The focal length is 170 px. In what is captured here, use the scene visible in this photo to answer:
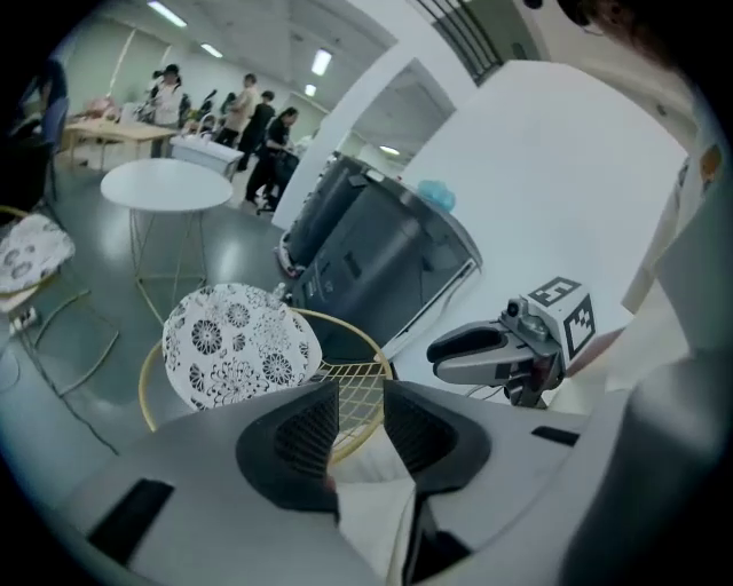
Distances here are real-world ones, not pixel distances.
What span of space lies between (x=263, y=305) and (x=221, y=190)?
1.465 ft

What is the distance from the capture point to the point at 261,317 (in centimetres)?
49.9

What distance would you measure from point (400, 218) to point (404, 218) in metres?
0.017

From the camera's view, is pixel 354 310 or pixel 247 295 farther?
pixel 354 310

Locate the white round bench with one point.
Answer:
(166, 187)

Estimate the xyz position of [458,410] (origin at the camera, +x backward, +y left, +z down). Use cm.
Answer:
(-6.4, -4.2, 5.2)

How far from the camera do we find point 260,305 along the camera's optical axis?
1.695 feet

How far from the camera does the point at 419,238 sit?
0.526 metres

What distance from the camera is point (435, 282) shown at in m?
0.655

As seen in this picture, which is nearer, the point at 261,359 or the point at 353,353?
the point at 261,359

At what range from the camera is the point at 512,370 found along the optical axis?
5.83 inches

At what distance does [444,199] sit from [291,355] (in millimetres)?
783

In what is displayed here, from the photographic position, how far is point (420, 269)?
594 millimetres

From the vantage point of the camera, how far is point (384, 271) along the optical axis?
23.15 inches

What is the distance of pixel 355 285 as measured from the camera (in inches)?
25.07

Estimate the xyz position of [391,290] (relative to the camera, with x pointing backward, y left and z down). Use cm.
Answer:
(-62.9, -9.3, -1.5)

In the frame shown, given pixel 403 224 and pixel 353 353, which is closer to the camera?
pixel 403 224

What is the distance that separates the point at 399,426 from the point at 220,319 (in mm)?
541
